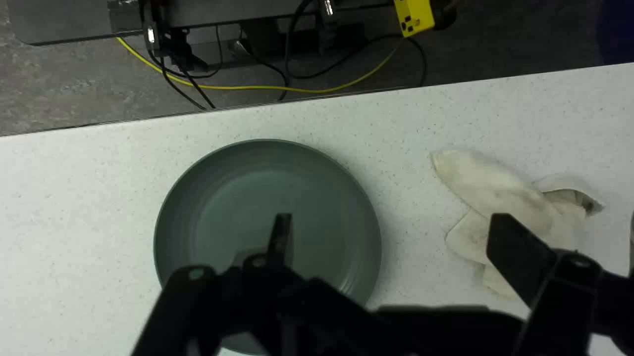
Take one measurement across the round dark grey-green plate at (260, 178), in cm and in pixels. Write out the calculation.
True size ≈ 24.2 cm
Opposite edges: (162, 207), (378, 227)
Apparent size = √((378 − 162)² + (227 − 207)²) = 217 px
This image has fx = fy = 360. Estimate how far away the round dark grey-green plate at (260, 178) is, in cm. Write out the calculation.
Depth = focal length × true size / apparent size = 360 × 24.2 / 217 = 40.1 cm
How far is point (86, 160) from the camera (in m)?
0.422
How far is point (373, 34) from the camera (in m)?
1.299
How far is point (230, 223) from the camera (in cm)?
43.3
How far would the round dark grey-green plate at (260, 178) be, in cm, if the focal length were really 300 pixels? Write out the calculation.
Depth = focal length × true size / apparent size = 300 × 24.2 / 217 = 33.5 cm
